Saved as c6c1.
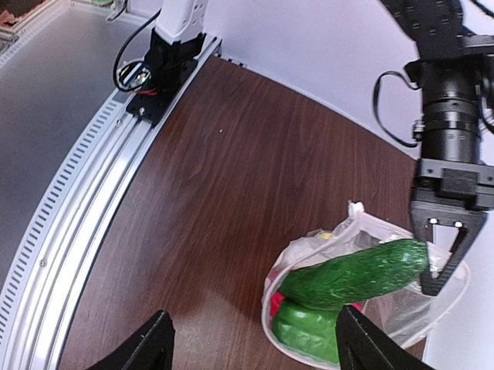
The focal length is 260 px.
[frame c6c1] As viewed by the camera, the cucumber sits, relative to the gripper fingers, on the right.
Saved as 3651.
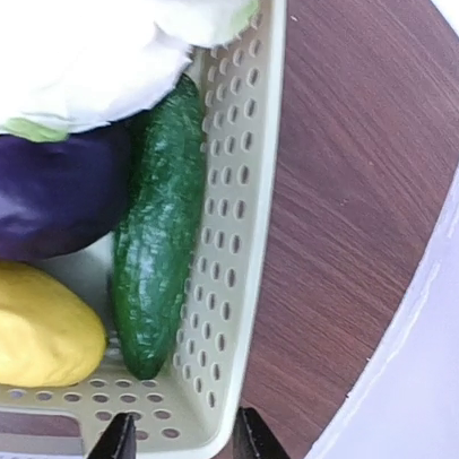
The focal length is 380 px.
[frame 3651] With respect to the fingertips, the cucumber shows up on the left side of the frame.
